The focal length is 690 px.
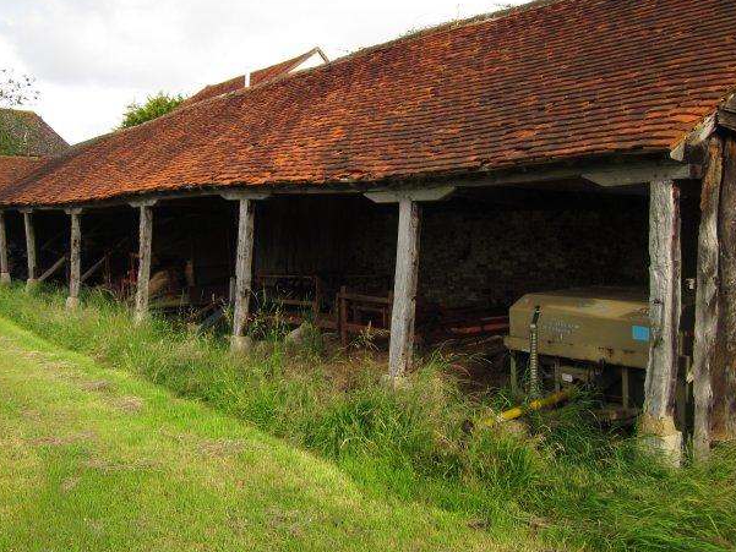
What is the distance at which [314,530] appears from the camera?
433 centimetres

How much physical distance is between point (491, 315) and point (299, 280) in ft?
11.3

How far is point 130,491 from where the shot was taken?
4749 mm

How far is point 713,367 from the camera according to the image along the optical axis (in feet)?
18.6

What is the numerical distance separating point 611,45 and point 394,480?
17.5ft

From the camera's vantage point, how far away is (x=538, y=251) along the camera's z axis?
40.1ft

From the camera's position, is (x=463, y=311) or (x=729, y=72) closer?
(x=729, y=72)

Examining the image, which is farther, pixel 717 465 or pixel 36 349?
pixel 36 349

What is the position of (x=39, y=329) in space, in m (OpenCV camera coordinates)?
(-5.43, 0.89, 11.16)

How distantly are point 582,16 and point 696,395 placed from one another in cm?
548

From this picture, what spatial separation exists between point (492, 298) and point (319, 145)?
4.92m

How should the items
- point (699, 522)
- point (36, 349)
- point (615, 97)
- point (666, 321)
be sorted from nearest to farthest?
point (699, 522) < point (666, 321) < point (615, 97) < point (36, 349)

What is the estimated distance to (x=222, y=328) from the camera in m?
12.1

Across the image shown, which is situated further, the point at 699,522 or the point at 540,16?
the point at 540,16

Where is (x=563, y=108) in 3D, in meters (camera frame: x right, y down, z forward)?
(1.85, -1.60, 6.63)

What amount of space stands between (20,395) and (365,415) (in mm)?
3856

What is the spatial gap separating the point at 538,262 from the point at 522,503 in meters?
7.93

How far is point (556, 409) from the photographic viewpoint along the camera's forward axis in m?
6.36

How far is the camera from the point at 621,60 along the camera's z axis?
7.09 meters

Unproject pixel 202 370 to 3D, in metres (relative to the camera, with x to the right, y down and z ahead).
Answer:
(-1.91, 1.09, 7.91)

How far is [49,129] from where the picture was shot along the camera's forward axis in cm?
3928

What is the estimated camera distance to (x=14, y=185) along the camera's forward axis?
20495 mm

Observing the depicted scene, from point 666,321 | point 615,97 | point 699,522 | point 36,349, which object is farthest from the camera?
point 36,349
